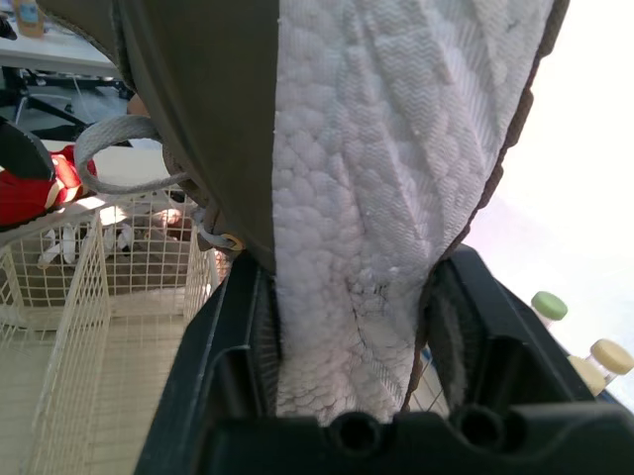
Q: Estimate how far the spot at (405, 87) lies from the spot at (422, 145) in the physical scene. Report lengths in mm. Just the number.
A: 9
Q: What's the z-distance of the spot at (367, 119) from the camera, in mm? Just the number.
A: 59
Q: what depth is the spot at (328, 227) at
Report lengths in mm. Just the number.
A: 66
